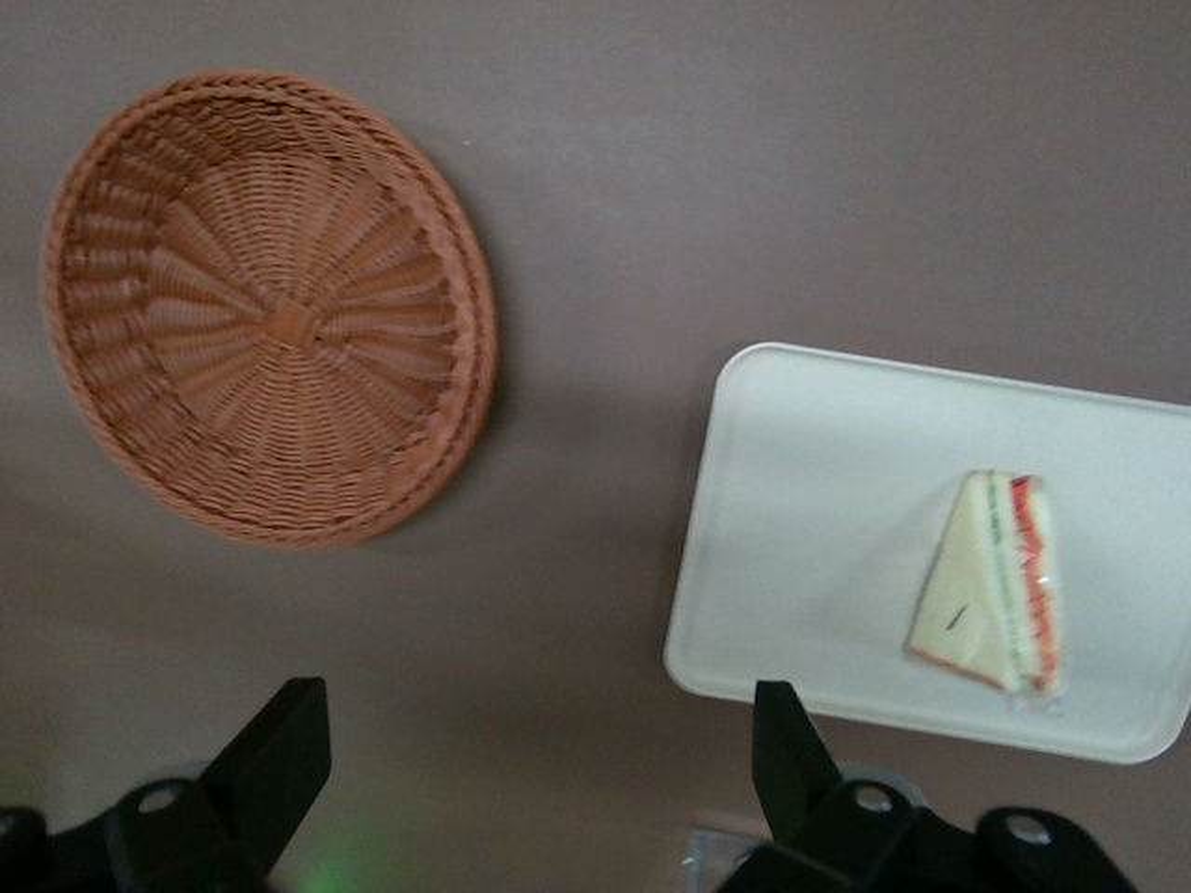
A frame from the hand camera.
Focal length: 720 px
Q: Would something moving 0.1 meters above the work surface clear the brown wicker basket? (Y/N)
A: Y.
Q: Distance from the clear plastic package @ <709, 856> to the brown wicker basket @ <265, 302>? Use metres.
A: 0.549 meters.
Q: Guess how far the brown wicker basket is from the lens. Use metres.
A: 0.484 meters.
